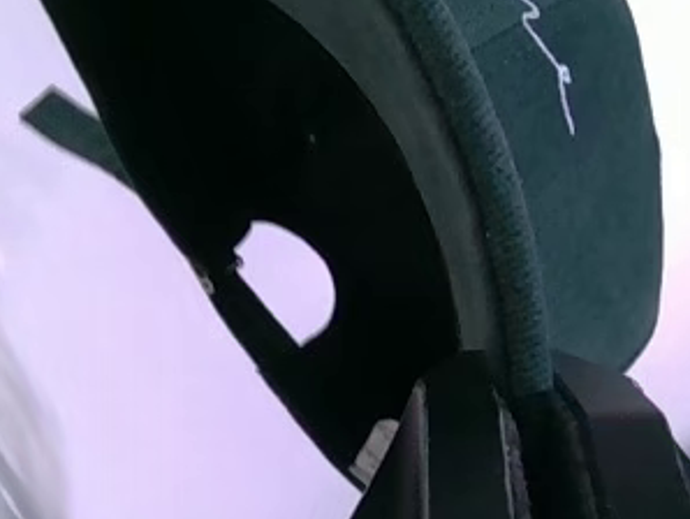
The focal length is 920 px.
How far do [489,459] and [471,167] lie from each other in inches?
1.02

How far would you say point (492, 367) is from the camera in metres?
0.087

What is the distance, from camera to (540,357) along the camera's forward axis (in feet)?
0.277

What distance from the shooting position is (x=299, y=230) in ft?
0.713

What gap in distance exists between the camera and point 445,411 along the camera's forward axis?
81mm

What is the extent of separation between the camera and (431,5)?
3.18 inches

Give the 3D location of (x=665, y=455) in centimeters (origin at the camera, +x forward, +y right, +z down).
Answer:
(7.1, 2.5, 1.6)

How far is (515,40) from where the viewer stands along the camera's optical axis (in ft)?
0.480

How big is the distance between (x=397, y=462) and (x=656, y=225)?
110mm

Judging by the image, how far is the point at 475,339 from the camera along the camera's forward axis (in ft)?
0.300

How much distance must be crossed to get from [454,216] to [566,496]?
0.029m

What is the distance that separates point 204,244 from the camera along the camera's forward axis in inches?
8.74

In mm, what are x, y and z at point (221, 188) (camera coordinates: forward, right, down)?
(218, -29, -16)

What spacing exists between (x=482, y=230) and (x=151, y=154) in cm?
14.4

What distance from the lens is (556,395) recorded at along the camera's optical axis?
0.083 m

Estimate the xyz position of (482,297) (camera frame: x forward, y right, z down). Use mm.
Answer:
(86, 13, 4)
